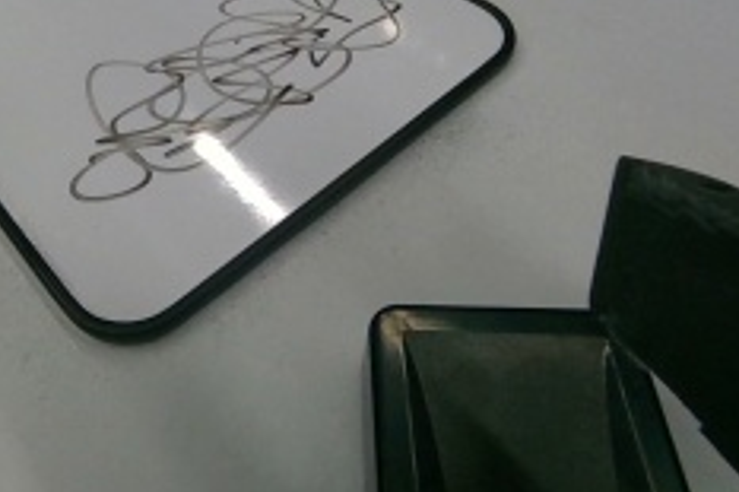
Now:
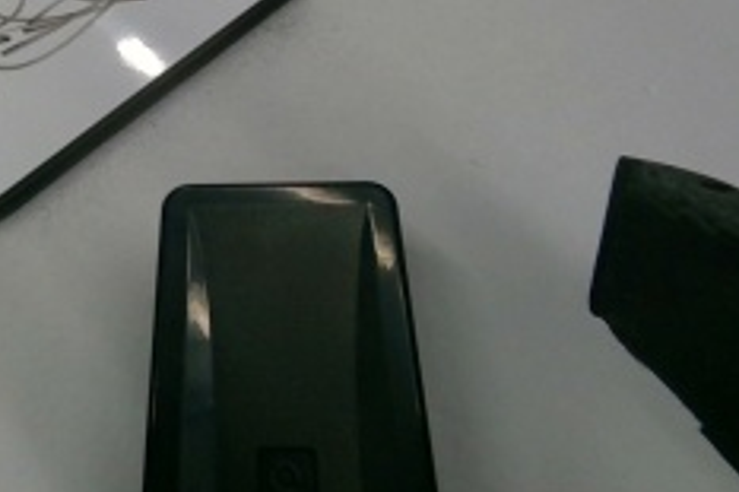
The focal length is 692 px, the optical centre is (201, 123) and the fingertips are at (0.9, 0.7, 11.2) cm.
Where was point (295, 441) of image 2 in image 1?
out of view
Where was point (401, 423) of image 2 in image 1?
out of view
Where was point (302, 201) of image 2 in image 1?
[531, 331]
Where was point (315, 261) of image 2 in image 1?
[554, 400]
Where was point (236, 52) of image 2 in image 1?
[405, 160]
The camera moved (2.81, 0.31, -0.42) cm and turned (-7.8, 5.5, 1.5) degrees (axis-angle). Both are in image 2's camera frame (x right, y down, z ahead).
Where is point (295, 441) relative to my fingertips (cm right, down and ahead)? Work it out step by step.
In image 1: out of view, so can't triangulate
Estimated depth ≈ 11.8 cm
Right of the camera = (x - centre x) * depth / focal length = (295 - 201) * 11.8 / 692 = 1.6 cm
Down from the camera = (y - centre y) * depth / focal length = (441 - 123) * 11.8 / 692 = 5.4 cm
Offset = (right, down, depth) - fingertips = (1.6, 5.4, 11.8) - (0.9, 0.7, 11.2) = (0.7, 4.7, 0.6) cm
Between the fingers? no
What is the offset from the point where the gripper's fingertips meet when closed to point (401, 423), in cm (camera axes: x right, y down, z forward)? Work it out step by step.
In image 1: out of view, so can't triangulate
Estimated depth ≈ 11.8 cm
Right of the camera = (x - centre x) * depth / focal length = (401 - 201) * 11.8 / 692 = 3.4 cm
Down from the camera = (y - centre y) * depth / focal length = (423 - 123) * 11.8 / 692 = 5.1 cm
Offset = (right, down, depth) - fingertips = (3.4, 5.1, 11.8) - (0.9, 0.7, 11.2) = (2.5, 4.4, 0.6) cm
Between the fingers? no
